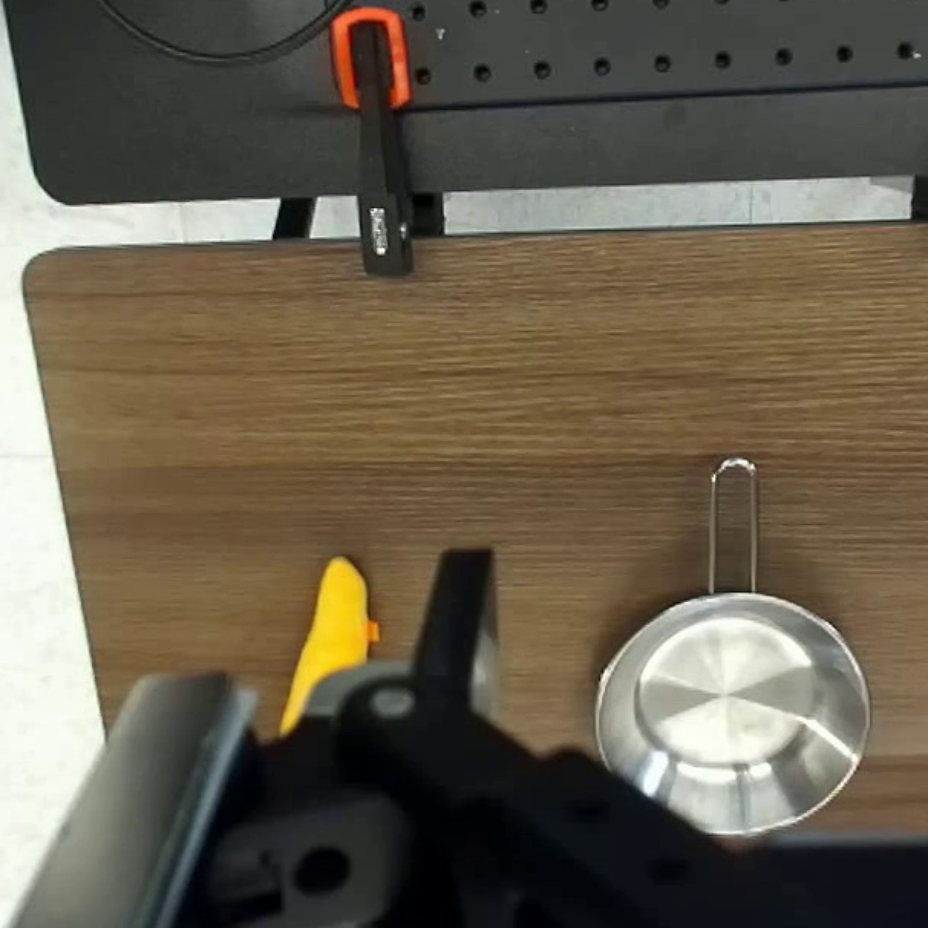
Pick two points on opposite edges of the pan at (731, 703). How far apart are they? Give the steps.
Real size ≈ 11.6 cm
Opposite edges: (663, 611), (870, 724)
Size in the image = √((870 - 663)² + (724 - 611)²) = 236 px
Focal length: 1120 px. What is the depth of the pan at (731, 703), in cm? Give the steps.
Distance = focal length · real size / size in the image = 1120 · 11.6 / 236 = 55.1 cm
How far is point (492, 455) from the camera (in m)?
0.544
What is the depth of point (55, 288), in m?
0.525
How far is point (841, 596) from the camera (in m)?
0.564
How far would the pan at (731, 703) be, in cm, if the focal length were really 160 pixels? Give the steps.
Distance = focal length · real size / size in the image = 160 · 11.6 / 236 = 7.9 cm
